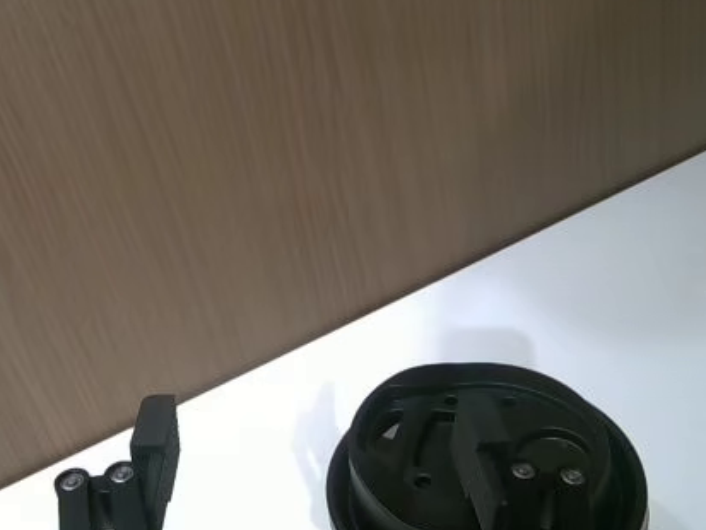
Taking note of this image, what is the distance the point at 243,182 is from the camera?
0.39 meters

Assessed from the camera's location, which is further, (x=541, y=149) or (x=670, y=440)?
(x=541, y=149)

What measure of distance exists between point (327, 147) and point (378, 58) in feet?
0.20

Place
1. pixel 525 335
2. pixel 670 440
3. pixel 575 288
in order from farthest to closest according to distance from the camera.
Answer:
pixel 575 288 > pixel 525 335 > pixel 670 440

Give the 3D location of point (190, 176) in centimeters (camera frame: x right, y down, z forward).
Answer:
(-9.0, -4.9, 36.8)

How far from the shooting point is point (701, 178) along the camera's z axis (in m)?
0.55

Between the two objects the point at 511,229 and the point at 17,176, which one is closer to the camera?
the point at 17,176

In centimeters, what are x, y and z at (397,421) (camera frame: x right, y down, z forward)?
(1.3, 4.8, 20.6)

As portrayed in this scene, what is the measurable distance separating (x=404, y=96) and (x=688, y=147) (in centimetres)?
29.2

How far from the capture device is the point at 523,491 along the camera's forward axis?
5.67 inches

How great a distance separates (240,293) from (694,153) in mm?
412

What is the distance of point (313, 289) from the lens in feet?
1.43

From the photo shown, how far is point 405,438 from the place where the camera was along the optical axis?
19.7cm

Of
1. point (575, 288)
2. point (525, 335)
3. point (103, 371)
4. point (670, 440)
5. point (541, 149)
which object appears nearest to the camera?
point (670, 440)

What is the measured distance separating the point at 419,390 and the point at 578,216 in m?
0.35

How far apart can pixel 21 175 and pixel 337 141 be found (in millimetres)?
180

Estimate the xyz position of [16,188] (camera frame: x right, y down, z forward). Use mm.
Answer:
(-168, -38, 323)

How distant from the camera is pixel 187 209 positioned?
1.226ft

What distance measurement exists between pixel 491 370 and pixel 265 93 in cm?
22.4

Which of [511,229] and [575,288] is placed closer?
[575,288]

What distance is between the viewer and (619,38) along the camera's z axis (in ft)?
1.64

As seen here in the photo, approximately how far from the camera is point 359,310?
0.46m

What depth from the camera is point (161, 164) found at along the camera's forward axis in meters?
0.36
